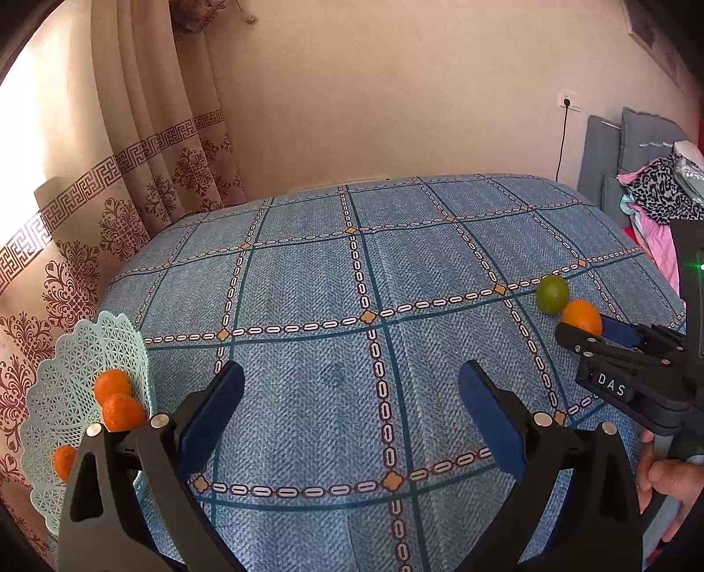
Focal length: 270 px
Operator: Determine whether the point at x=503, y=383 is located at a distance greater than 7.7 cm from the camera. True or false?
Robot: True.
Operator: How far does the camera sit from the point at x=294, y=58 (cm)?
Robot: About 67.2 cm.
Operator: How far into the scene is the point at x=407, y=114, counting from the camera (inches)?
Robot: About 33.2 in from the camera.
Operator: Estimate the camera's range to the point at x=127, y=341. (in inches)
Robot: Around 7.0 in.
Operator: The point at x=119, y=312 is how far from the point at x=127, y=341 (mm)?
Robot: 120 mm
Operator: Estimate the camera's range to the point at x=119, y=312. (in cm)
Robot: Its depth is about 24.9 cm.
